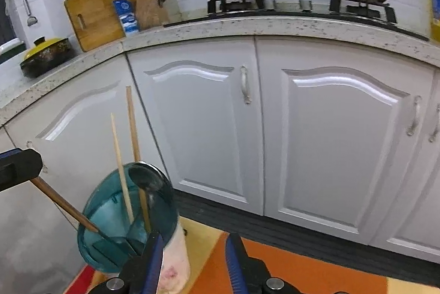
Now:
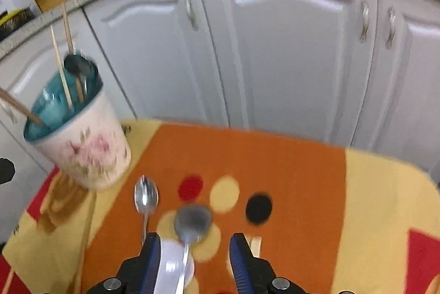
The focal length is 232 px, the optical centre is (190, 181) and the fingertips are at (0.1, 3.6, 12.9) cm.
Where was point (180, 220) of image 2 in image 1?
out of view
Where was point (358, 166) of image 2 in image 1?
out of view
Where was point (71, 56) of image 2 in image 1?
[140, 171]
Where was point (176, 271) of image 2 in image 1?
out of view
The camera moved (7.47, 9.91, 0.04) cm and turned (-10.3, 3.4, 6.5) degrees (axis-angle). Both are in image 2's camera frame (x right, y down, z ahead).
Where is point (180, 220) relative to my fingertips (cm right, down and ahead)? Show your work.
In image 1: out of view, so can't triangulate
Estimated depth ≈ 23.5 cm
Right of the camera = (x - centre x) * depth / focal length = (180 - 190) * 23.5 / 232 = -1.0 cm
Down from the camera = (y - centre y) * depth / focal length = (220 - 181) * 23.5 / 232 = 4.0 cm
Offset = (right, down, depth) - fingertips = (-1.0, 4.0, 23.5) - (0.1, 3.6, 12.9) = (-1.1, 0.4, 10.6) cm
Would the fingertips close on that exact spot? no
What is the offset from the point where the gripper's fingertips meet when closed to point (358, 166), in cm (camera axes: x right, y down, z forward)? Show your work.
In image 1: out of view, so can't triangulate
Estimated depth ≈ 21.5 cm
Right of the camera ≈ 19.4 cm
Down from the camera ≈ -1.7 cm
Offset = (right, down, depth) - fingertips = (19.4, -1.7, 21.5) - (0.1, 3.6, 12.9) = (19.3, -5.3, 8.6) cm
Would the fingertips close on that exact spot? no
